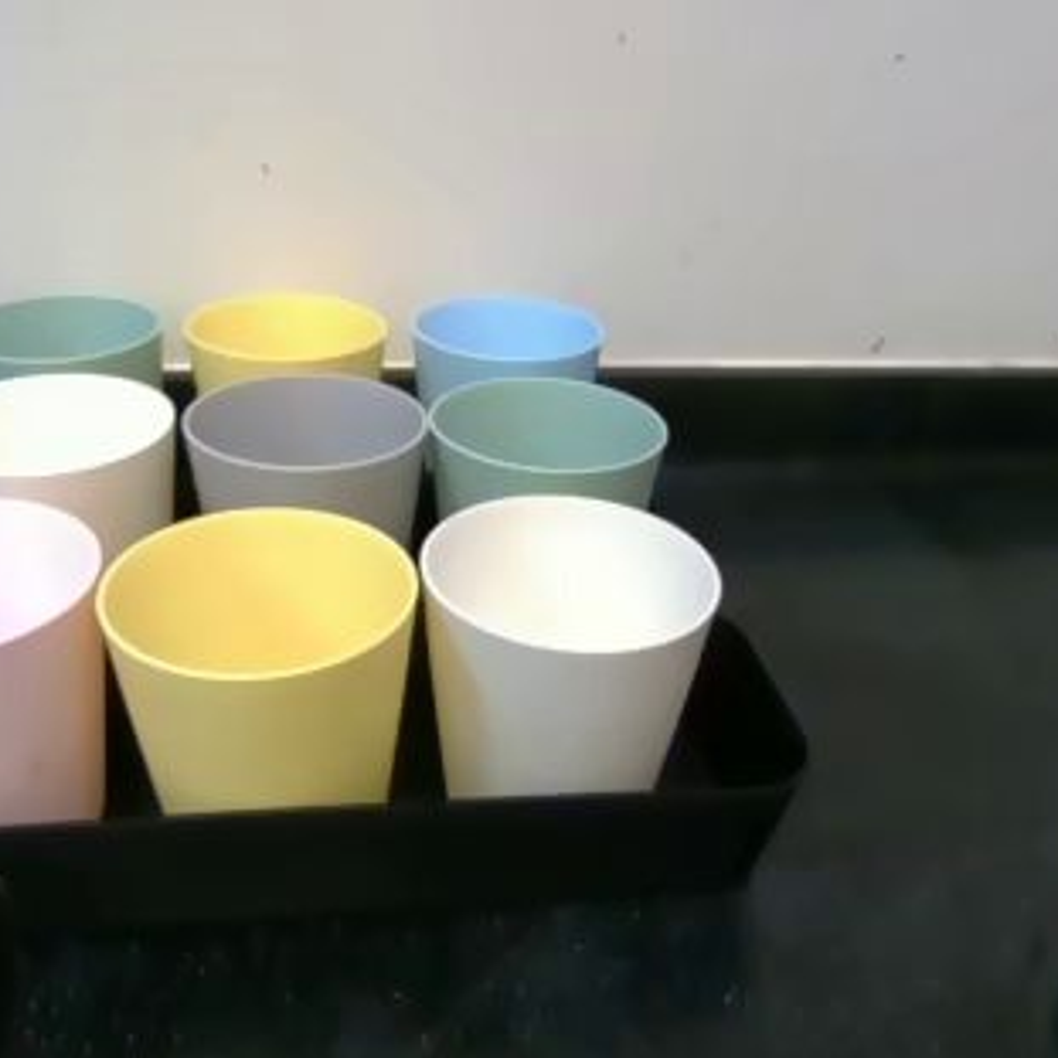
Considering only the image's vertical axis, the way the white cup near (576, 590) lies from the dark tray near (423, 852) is up.
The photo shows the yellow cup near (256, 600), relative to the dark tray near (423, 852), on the left.
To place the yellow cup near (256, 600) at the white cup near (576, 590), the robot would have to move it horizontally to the right in the image.
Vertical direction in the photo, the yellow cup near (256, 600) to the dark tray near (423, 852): down.
